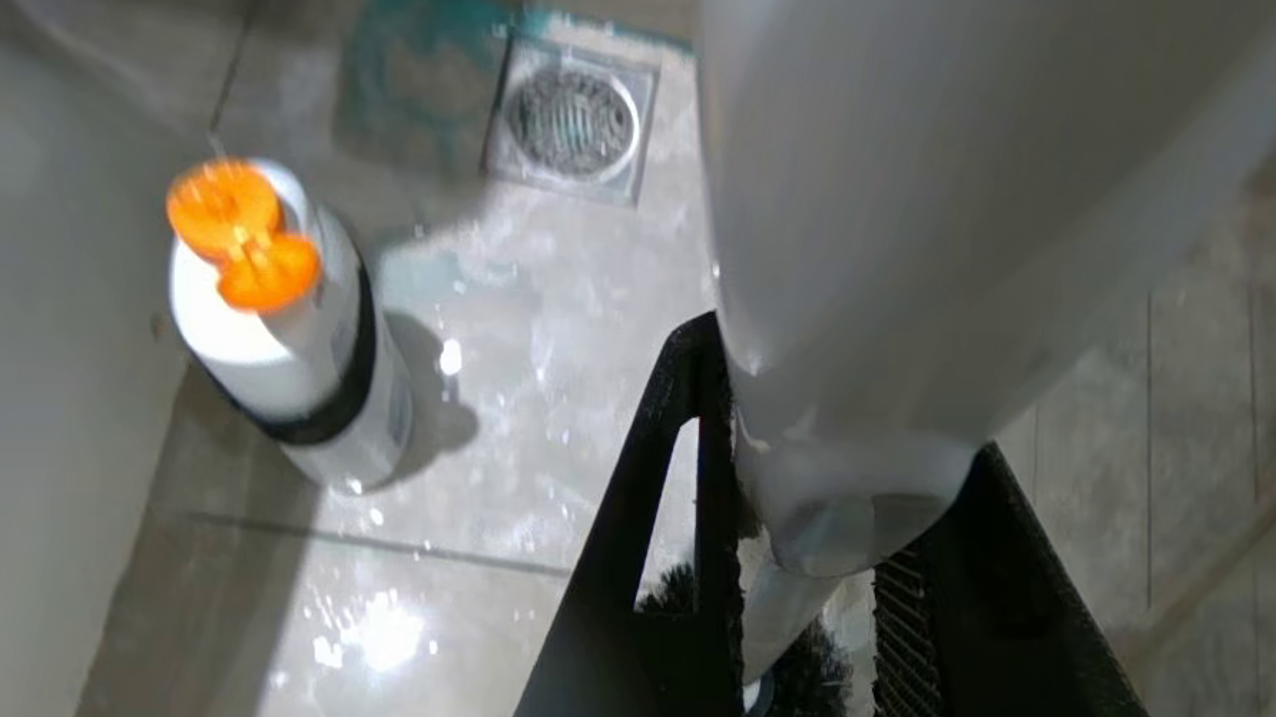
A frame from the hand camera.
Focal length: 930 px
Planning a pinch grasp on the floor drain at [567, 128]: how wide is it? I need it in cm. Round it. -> ~10 centimeters
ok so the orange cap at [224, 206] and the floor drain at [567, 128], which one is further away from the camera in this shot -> the floor drain
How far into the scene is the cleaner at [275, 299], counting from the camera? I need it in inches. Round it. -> ~10 inches
